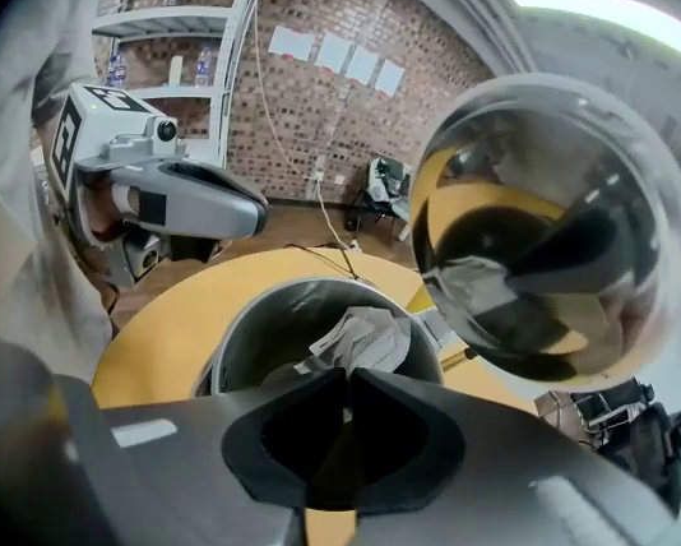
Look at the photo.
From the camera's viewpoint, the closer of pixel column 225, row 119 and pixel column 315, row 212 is pixel column 225, row 119.
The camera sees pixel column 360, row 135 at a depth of 1.70 m.
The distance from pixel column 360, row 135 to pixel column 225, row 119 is 1.26 m.
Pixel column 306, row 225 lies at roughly 1.90 m from the camera.
